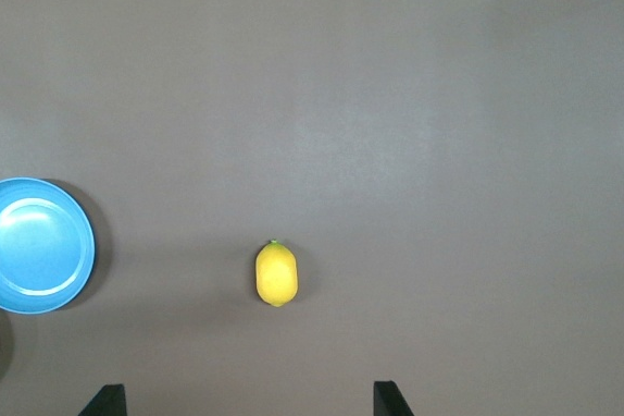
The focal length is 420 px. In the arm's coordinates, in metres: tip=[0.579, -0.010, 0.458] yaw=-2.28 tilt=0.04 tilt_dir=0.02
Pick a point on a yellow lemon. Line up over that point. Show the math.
Yellow lemon: at (277, 273)
Spot straight below the gripper: (275, 252)
Gap right in the picture ~ 0.003 m
Gap up in the picture ~ -0.026 m
Picture right, in the arm's axes = (cos(yaw), sin(yaw)) = (cos(-2.28), sin(-2.28)) = (-0.651, -0.759)
Picture up, in the arm's axes = (-sin(yaw), cos(yaw)) = (0.759, -0.651)
Move = gap right * picture right + gap up * picture up = 0.003 * (-0.651, -0.759) + (-0.026) * (0.759, -0.651) = (-0.022, 0.015) m
Target = tip + move = (0.579, -0.010) + (-0.022, 0.015) = (0.557, 0.005) m
Distance to move = sqrt((-0.022)**2 + 0.015**2) = 0.027 m
Lined up before moving (within 0.02 m)? 0.027 >= 0.02, so no
